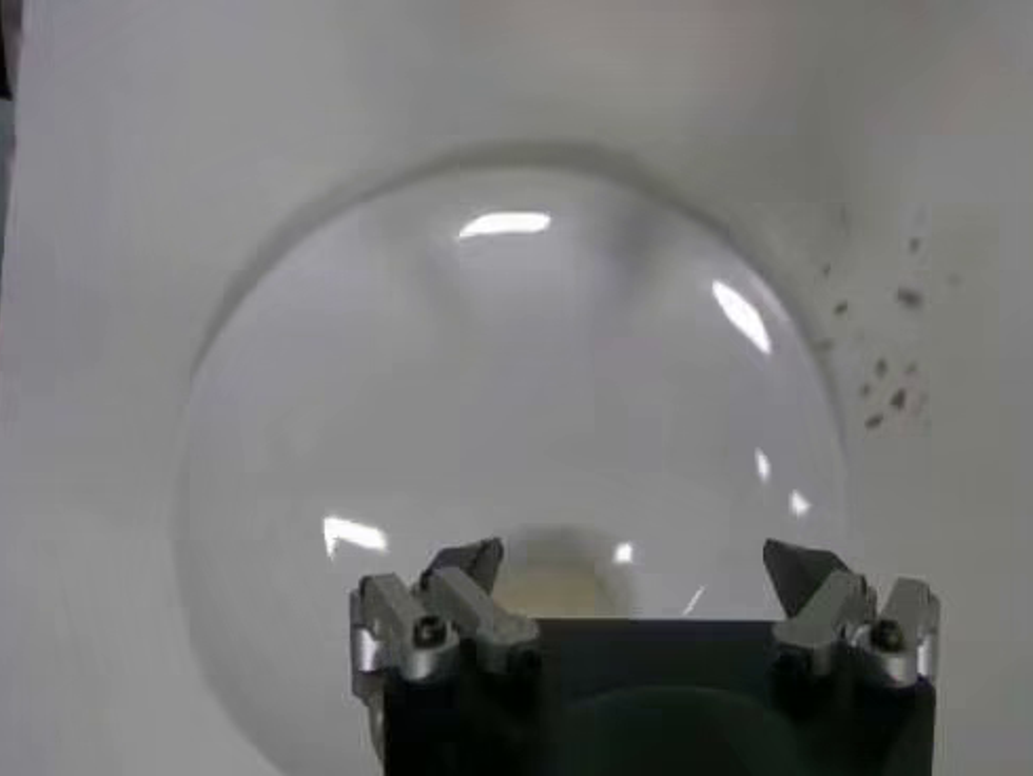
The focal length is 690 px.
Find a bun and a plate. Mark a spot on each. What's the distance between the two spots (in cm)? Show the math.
Bun: at (553, 574), depth ≈ 34.8 cm
Plate: at (342, 380), depth ≈ 32.8 cm
Difference in the image plane ≈ 13.9 cm
Depth difference = 34.8 − 32.8 = 2.0 cm
Distance = √(difference in the image plane² + depth difference²) = √(13.9² + 2.0²) = 14.0 cm
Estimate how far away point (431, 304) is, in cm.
33.3
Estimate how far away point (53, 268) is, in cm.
31.7
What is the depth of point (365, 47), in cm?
33.6
